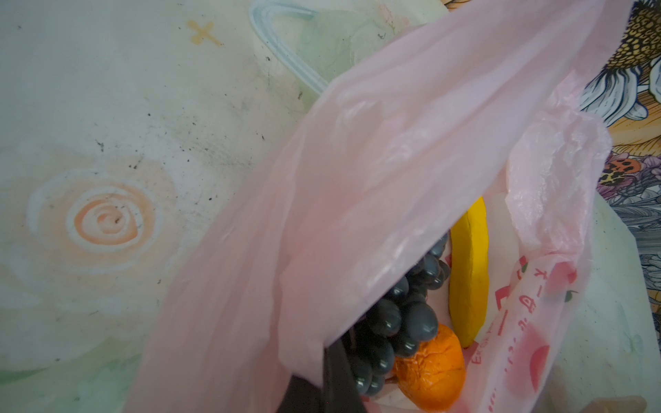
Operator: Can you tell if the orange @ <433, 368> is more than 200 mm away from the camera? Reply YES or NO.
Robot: NO
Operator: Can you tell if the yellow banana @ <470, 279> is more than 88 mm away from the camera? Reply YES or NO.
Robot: YES
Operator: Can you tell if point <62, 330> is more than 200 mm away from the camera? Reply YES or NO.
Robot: NO
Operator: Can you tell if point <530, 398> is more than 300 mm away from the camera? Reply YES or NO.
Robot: NO
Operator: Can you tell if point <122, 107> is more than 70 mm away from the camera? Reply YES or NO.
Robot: YES
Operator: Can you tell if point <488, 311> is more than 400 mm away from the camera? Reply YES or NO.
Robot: NO
